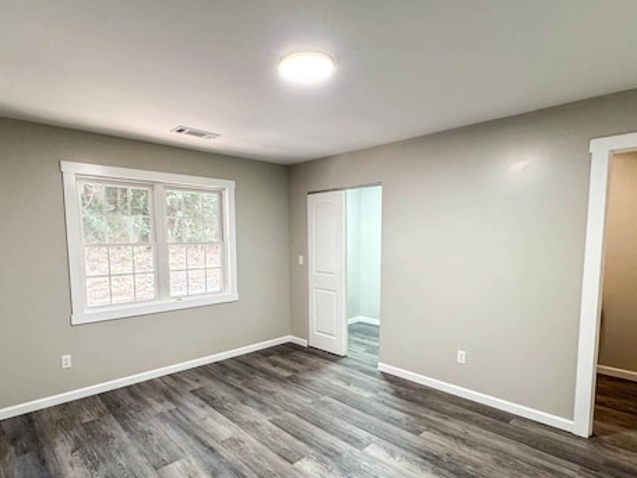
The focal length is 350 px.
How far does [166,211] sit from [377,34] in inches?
115

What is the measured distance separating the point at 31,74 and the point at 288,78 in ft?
5.08

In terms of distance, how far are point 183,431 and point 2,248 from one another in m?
2.14

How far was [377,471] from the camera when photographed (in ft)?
7.14

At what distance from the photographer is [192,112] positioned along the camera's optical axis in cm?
276

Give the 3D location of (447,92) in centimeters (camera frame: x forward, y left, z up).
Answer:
(254, -86, 98)

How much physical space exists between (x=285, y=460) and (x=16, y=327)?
2.54m

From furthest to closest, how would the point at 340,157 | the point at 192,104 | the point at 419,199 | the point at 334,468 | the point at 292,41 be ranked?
the point at 340,157
the point at 419,199
the point at 192,104
the point at 334,468
the point at 292,41

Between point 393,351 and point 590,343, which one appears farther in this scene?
point 393,351

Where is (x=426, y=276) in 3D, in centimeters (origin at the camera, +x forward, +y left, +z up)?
(358, -108, -39)

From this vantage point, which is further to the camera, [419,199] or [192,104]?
[419,199]

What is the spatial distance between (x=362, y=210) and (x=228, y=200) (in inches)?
109

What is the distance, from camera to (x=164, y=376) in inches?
142

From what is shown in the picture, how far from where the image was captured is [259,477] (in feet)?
6.81

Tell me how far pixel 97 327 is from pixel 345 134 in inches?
121

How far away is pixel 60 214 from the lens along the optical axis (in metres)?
3.03

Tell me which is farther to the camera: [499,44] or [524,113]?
[524,113]

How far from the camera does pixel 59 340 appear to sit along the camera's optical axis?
297 centimetres

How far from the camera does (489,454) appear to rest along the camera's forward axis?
7.82 ft

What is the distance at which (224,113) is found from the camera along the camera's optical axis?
2.81 metres

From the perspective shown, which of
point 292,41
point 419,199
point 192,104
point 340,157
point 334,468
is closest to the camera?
point 292,41

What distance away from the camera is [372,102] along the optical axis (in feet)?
8.76

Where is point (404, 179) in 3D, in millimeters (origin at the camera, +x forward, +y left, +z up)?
(3756, -871, 591)
